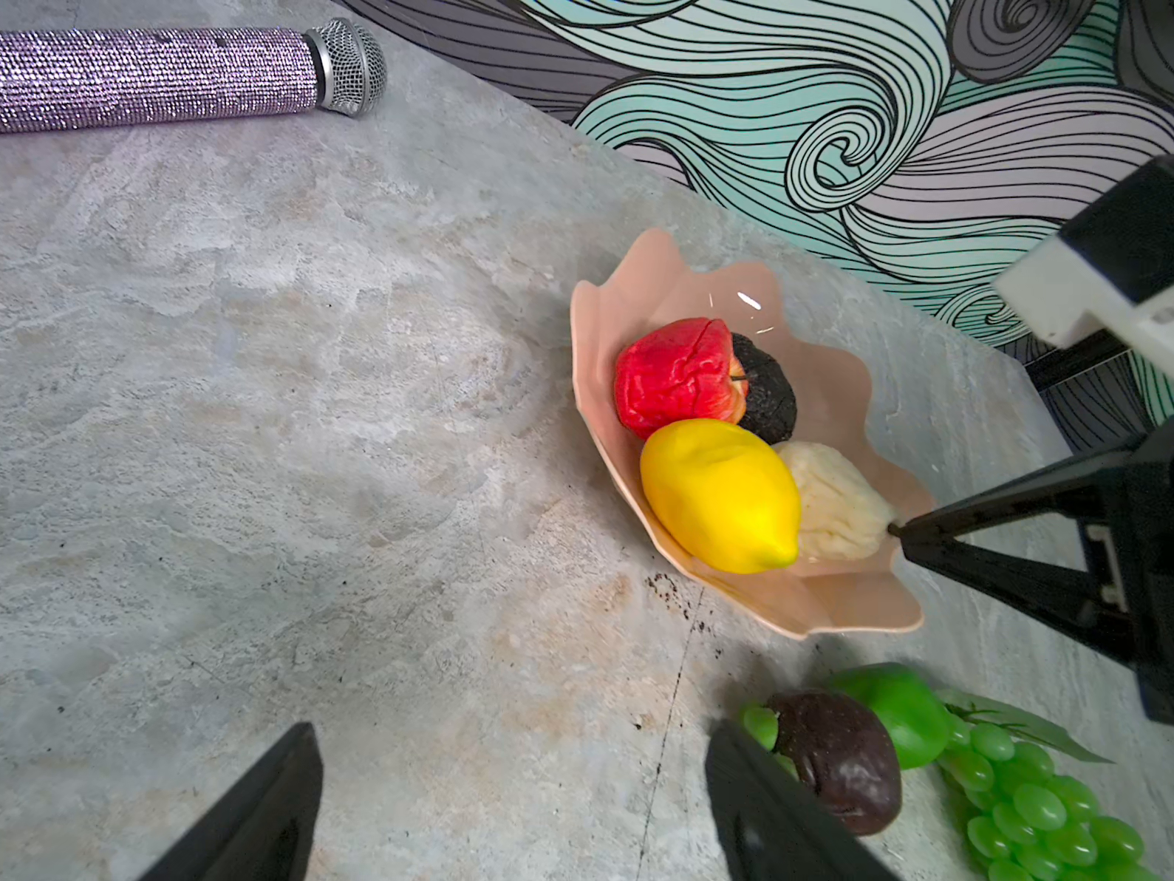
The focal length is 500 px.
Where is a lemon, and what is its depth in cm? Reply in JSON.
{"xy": [719, 488], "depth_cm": 23.0}
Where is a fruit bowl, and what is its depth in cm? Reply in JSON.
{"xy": [822, 596], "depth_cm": 26.0}
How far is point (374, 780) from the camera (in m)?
0.19
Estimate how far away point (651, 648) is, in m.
0.27
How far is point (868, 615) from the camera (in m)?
0.25
